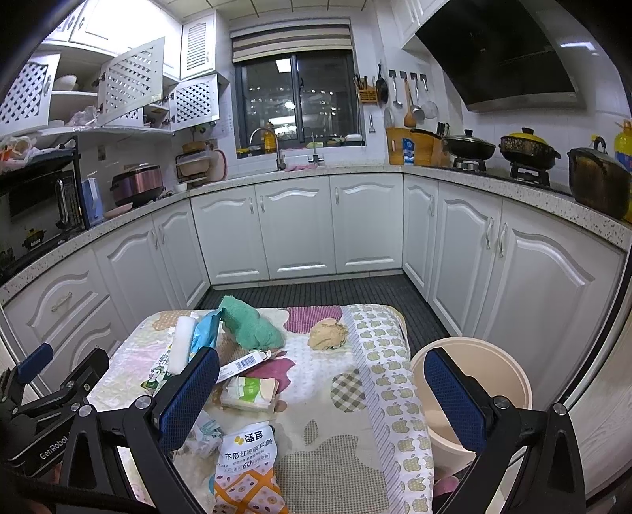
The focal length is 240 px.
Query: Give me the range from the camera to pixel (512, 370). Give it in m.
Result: It's about 0.351 m away.
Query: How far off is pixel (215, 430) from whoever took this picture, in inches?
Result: I'd say 9.8 in.
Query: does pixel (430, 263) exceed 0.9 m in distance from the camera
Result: Yes.
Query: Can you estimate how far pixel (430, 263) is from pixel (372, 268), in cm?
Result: Approximately 52.1 cm.
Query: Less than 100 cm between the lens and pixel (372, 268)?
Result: No.
